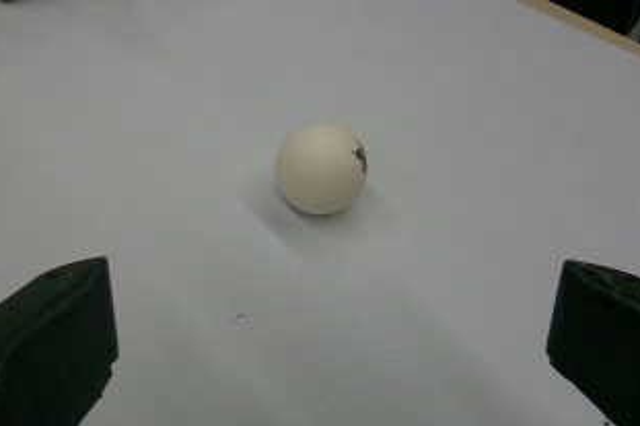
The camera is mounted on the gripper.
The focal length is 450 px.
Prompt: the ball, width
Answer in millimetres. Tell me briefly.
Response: 38 millimeters, roughly.

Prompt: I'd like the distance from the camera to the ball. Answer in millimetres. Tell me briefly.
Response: It's 180 millimeters away.

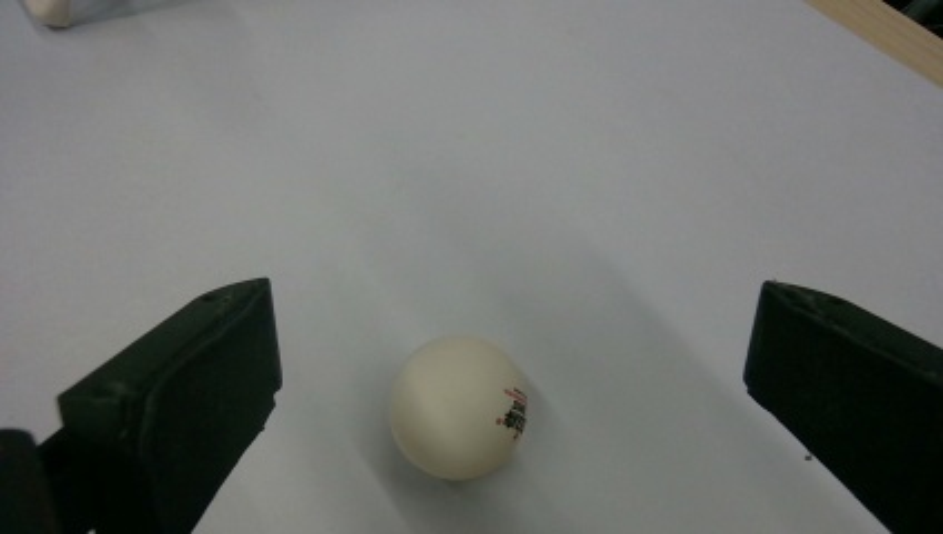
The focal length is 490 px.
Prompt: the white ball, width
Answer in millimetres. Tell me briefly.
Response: 37 millimeters, roughly.

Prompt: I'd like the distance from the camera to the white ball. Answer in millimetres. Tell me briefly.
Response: It's 125 millimeters away.

